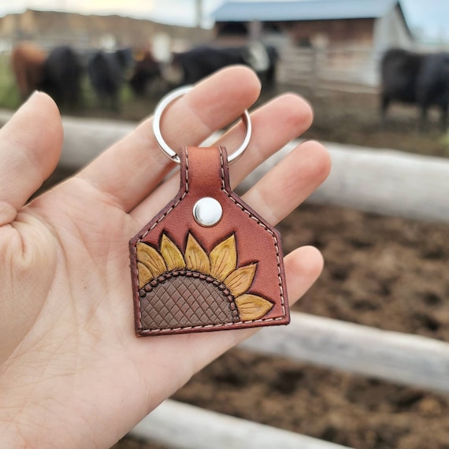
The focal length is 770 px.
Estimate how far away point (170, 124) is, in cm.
25.7
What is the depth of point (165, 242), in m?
0.24
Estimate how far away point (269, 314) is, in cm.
23.7
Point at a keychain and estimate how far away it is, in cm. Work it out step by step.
Location: (205, 252)
Opposite edges: (191, 87), (212, 330)
Size in the image = √((212 − 191)² + (330 − 87)²) = 244 px
Physical size ≈ 7.6 cm
Depth = focal length × physical size ÷ size in the image = 770 × 7.6 ÷ 244 = 24.0 cm
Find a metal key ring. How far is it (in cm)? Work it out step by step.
Location: (166, 146)
Opposite edges: (154, 117), (249, 141)
Size in the image = √((249 − 154)² + (141 − 117)²) = 98 px
Physical size ≈ 3.2 cm
Depth = focal length × physical size ÷ size in the image = 770 × 3.2 ÷ 98 = 25.1 cm
